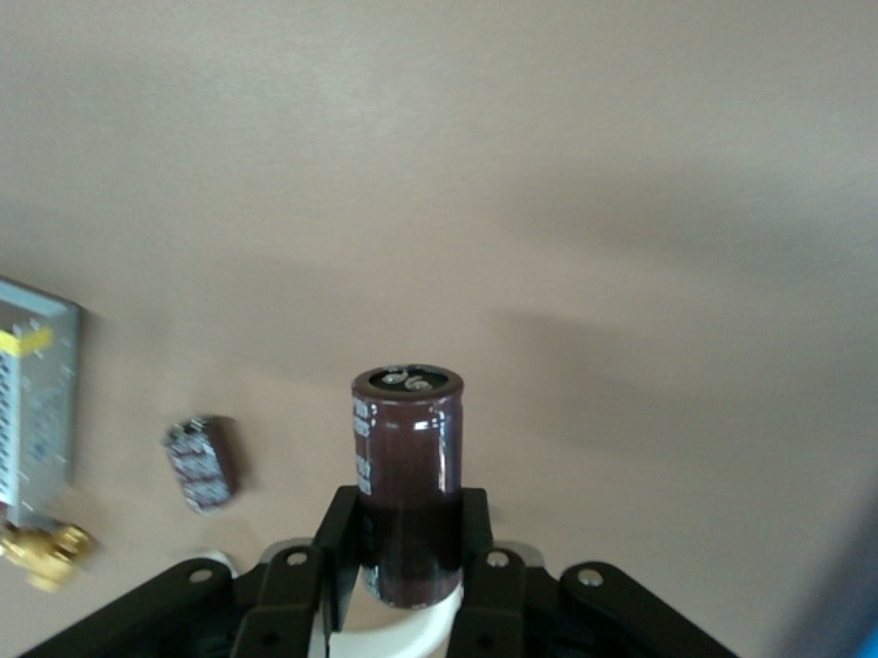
**Question:** Tell me if the dark brown capacitor would slide into a 61mm opening without touching the sides. Format: JSON
**Answer:** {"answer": true}

**Question:** How far into the scene is the grey box, counting from the camera? Measure in mm. Format: JSON
**Answer:** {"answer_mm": 288}

**Question:** Give an estimate of the overall length of the dark brown capacitor. Measure in mm. Format: JSON
**Answer:** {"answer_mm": 70}

**Question:** For this image, determine the depth of the dark brown capacitor. Measure in mm. Format: JSON
**Answer:** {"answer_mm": 142}

